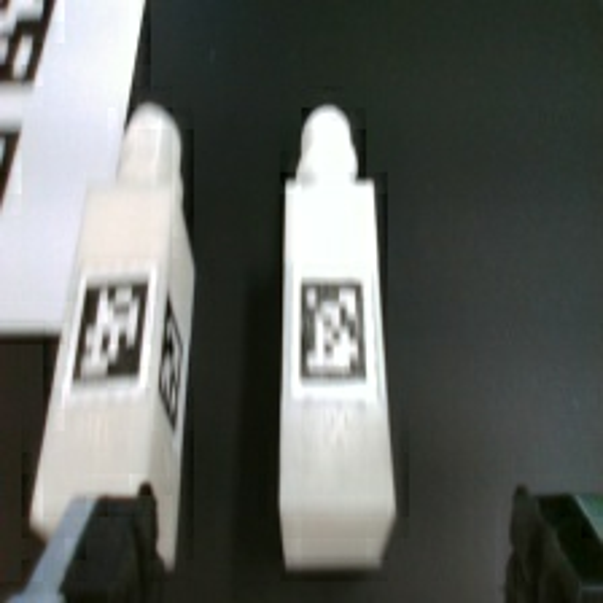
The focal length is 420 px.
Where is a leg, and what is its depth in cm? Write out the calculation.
Location: (332, 337)
Opposite edges: (284, 337), (380, 337)
Apparent size = 380 − 284 = 96 px
Actual size ≈ 2.8 cm
Depth = focal length × actual size / apparent size = 420 × 2.8 / 96 = 12.2 cm
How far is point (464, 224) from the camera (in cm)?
17.8
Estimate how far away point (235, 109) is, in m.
0.197
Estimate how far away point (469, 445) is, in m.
0.148
